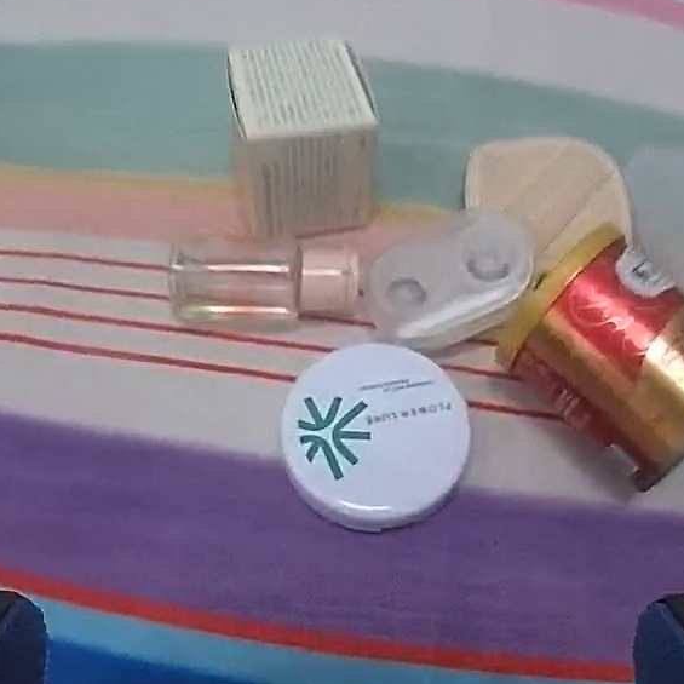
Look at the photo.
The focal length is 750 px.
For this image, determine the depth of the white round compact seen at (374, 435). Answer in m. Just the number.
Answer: 0.216
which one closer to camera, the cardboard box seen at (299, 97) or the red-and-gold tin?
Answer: red-and-gold tin
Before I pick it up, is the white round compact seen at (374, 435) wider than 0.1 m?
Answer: no
